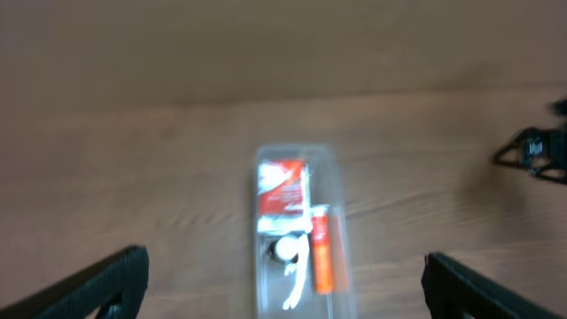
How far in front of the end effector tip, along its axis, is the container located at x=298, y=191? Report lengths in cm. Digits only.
30.7
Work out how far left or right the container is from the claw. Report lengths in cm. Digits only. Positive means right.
2.0
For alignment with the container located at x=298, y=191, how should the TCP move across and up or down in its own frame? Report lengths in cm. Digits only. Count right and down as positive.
2.0, 16.7
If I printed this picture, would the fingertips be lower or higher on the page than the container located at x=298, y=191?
lower
